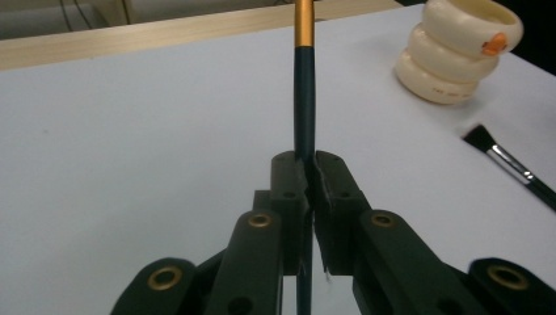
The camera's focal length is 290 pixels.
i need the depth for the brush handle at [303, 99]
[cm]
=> 9.1 centimeters
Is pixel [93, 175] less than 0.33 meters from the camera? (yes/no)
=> yes
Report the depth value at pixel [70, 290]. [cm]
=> 16.1 centimeters
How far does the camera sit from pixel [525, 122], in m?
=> 0.354 meters
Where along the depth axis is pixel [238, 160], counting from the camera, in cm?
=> 24.1 centimeters
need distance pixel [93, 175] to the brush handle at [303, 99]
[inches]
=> 7.5 inches
